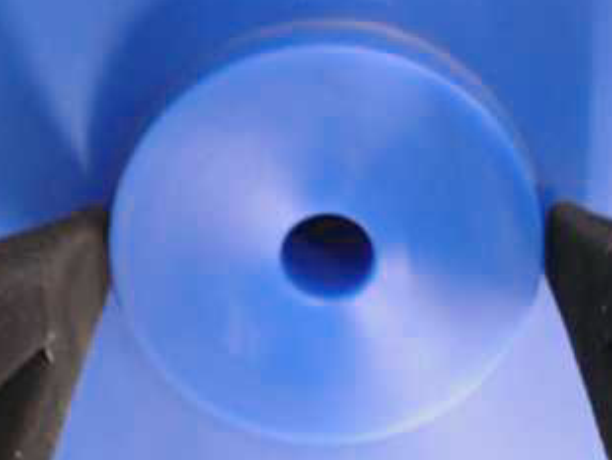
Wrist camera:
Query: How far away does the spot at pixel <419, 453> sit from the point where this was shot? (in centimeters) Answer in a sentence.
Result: The estimated depth of the spot at pixel <419, 453> from the camera is 17.8 centimeters.
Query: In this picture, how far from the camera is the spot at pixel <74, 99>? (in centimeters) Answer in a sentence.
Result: The estimated depth of the spot at pixel <74, 99> from the camera is 16.3 centimeters.
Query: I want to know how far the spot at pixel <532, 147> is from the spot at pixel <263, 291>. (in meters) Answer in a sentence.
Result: Between the spot at pixel <532, 147> and the spot at pixel <263, 291>, the distance is 0.040 meters.
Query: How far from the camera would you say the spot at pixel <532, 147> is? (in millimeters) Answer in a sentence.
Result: The spot at pixel <532, 147> sits 164 millimeters from the camera.
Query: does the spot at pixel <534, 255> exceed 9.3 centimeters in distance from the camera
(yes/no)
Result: yes
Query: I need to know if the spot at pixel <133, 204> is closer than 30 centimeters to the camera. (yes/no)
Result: yes
